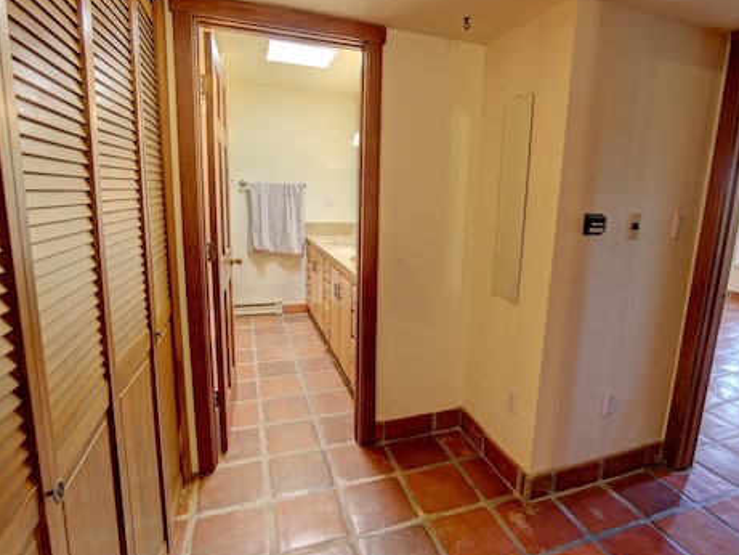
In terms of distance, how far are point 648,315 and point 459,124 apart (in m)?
1.34

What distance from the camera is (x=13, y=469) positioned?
678 mm

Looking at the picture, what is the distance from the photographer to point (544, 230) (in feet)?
5.50

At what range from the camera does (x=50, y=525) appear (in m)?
0.78

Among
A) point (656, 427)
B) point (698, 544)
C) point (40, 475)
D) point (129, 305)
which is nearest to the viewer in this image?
point (40, 475)

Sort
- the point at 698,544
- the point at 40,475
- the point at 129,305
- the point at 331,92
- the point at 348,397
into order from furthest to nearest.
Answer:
the point at 331,92, the point at 348,397, the point at 698,544, the point at 129,305, the point at 40,475

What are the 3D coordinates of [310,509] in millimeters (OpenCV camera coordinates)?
(-252, 1028, 1852)

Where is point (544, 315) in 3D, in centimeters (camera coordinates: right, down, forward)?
(76, 16, 170)

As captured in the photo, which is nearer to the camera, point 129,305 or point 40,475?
point 40,475

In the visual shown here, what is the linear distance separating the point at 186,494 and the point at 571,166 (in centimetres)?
223

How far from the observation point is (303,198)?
174 inches

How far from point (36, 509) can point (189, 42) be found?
65.4 inches

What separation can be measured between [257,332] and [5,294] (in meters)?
3.44

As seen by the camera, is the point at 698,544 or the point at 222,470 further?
the point at 222,470

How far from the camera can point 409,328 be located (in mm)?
2249

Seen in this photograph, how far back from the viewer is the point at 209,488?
1.98m

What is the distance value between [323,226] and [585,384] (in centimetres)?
333

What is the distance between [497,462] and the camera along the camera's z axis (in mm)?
2064

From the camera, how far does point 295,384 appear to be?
300cm

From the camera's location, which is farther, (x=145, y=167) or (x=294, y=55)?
(x=294, y=55)

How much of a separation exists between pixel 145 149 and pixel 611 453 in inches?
96.3

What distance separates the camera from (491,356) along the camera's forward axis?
6.99 ft

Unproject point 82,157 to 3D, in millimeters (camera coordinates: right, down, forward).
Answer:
(-641, -272, 956)
